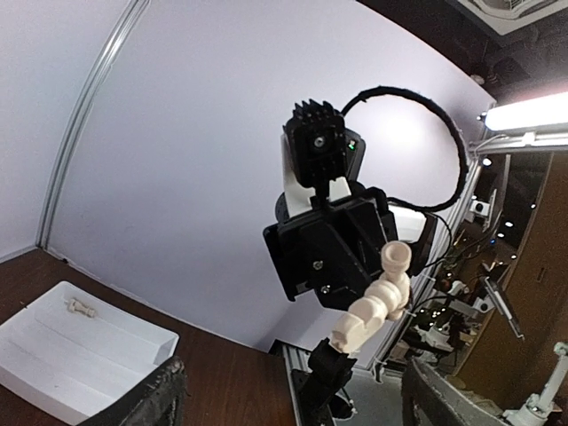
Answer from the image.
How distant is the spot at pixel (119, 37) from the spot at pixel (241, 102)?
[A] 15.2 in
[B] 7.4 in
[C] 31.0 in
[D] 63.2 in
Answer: [A] 15.2 in
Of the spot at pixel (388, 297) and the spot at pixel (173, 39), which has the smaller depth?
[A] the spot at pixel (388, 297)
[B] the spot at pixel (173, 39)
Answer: [A] the spot at pixel (388, 297)
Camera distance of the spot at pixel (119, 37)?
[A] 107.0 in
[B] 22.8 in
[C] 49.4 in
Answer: [B] 22.8 in
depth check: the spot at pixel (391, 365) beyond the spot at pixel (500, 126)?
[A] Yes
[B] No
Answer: [A] Yes
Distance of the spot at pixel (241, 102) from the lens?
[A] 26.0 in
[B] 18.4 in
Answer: [A] 26.0 in
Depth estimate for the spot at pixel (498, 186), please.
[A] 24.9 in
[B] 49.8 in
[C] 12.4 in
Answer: [A] 24.9 in
